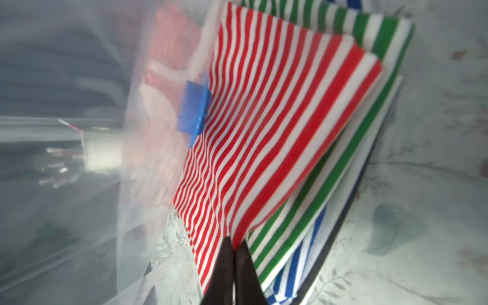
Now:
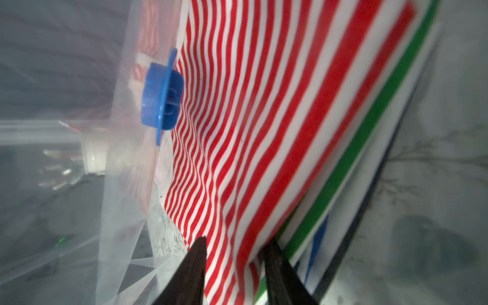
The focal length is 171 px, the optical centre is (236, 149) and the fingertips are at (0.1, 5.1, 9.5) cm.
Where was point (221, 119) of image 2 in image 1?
[229, 126]
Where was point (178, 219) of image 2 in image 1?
[184, 214]
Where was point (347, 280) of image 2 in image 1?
[340, 255]
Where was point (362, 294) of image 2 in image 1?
[351, 264]
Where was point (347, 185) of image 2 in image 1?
[340, 181]
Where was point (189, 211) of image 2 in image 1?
[193, 206]
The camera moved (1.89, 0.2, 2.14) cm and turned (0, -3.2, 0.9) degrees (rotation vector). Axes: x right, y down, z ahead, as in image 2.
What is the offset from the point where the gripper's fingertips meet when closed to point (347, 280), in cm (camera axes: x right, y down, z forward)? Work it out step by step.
In image 1: (340, 255)
Lens distortion: small
Without the rotation = (340, 255) rotated by (0, 3.2, -0.9) degrees = (355, 257)
Shift in y = 257 - 280 = -23 px
Pixels from centre = 257 - 149 = 108 px
Depth = (focal length × move down - pixels from centre × move ahead) / shift = (171 × 0.2 - 108 × 2.14) / (-23) = (34.2 - 231.12) / (-23) = -196.92 / (-23) = 8.6 cm
Right of the camera ≈ 5.6 cm
Down from the camera ≈ 6.1 cm
From the fingertips = (right, down, depth) - fingertips = (5.6, 6.1, 8.6) - (0.1, 5.1, 9.5) = (5.5, 1.0, -0.9) cm
Would the fingertips close on that exact spot? no
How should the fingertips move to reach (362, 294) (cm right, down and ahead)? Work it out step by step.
In image 1: (351, 264)
Lens distortion: small
Without the rotation = (351, 264) rotated by (0, 3.2, -0.9) degrees = (367, 267)
Shift in y = 267 - 294 = -27 px
Pixels from centre = 267 - 149 = 118 px
Depth = (focal length × move down - pixels from centre × move ahead) / shift = (171 × 0.2 - 118 × 2.14) / (-27) = (34.2 - 252.52) / (-27) = -218.32 / (-27) = 8.1 cm
Right of the camera ≈ 6.0 cm
Down from the camera ≈ 6.4 cm
From the fingertips = (right, down, depth) - fingertips = (6.0, 6.4, 8.1) - (0.1, 5.1, 9.5) = (5.9, 1.3, -1.4) cm
Would the fingertips close on that exact spot? no
